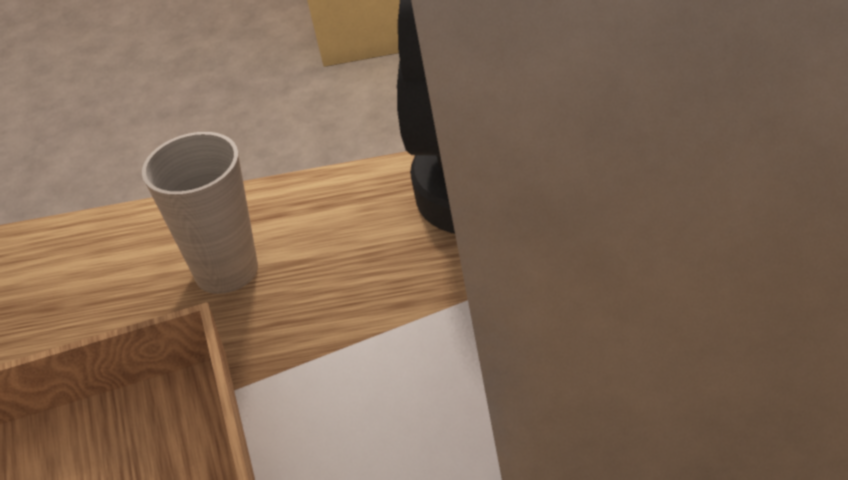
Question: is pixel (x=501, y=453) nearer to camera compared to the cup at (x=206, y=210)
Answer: yep

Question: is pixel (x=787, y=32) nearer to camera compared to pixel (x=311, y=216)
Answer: yep

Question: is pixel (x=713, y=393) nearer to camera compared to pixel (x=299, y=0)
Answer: yep

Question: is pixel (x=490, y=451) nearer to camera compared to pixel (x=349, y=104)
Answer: yep

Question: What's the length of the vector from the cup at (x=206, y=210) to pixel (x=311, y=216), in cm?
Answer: Just about 14.0 cm.

